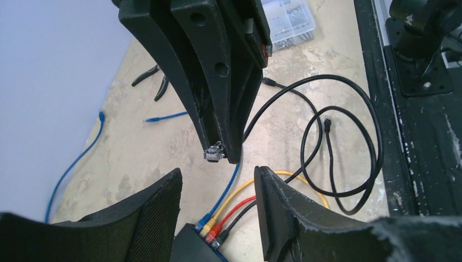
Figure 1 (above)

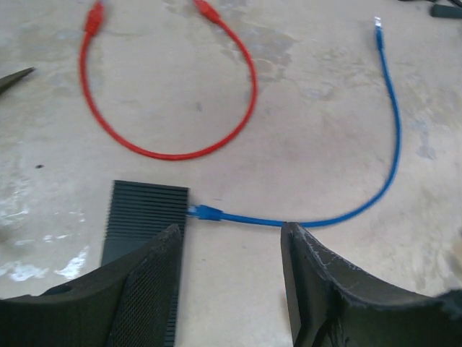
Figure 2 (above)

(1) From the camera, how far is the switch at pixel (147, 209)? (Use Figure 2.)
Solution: 27.2 cm
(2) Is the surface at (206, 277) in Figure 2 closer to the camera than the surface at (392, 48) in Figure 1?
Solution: Yep
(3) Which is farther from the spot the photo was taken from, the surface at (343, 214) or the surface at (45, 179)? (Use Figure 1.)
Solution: The surface at (45, 179)
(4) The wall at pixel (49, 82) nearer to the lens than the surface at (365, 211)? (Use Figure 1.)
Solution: Nope
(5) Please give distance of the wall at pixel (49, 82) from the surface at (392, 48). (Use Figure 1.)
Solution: 77.7 cm
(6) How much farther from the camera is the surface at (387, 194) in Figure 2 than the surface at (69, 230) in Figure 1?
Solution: 31.5 cm
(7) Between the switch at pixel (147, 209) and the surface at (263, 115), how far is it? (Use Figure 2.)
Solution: 16.6 cm
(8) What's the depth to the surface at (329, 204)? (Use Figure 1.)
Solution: 37.4 cm
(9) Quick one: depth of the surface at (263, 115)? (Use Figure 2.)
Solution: 35.2 cm
